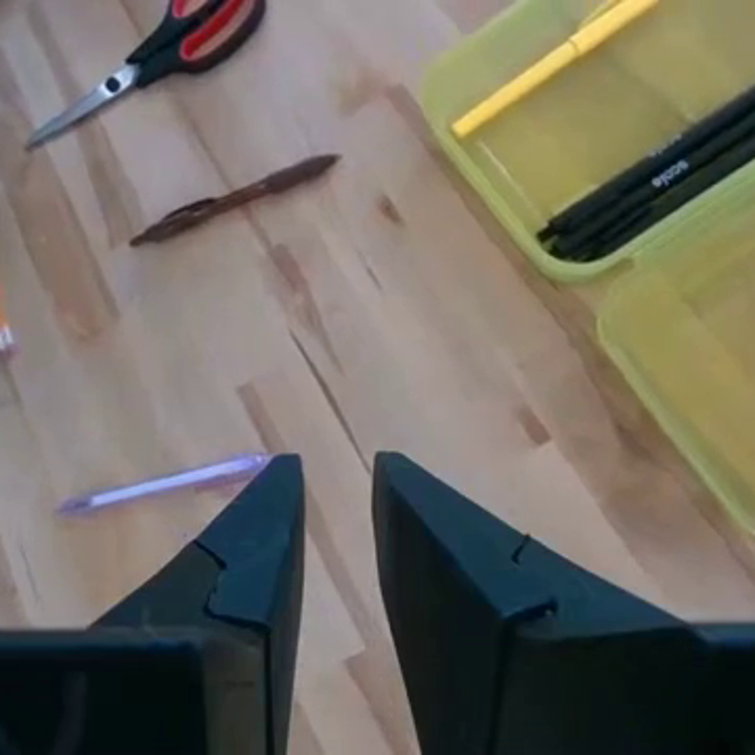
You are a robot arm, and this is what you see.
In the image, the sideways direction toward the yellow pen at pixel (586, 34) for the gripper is right.
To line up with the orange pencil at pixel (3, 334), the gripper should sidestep left.
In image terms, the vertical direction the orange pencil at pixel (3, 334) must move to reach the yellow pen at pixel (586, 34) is up.
